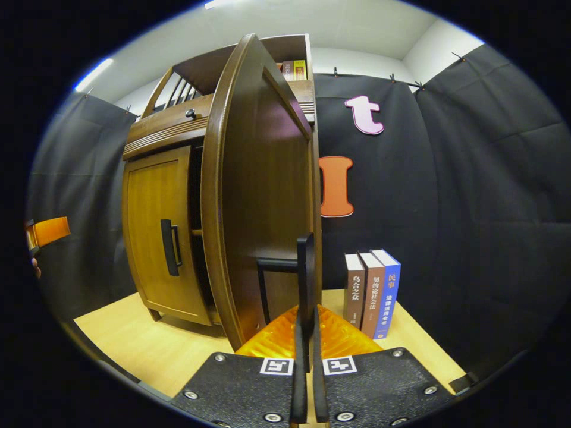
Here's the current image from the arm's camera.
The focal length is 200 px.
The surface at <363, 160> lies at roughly 33.5 in from the camera.
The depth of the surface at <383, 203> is 33.2 in.
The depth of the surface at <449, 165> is 28.7 in.
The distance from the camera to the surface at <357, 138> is 33.5 in.
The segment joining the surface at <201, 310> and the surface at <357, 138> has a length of 41.1 in.
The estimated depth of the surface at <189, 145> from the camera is 16.0 in.
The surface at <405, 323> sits 17.3 in from the camera.
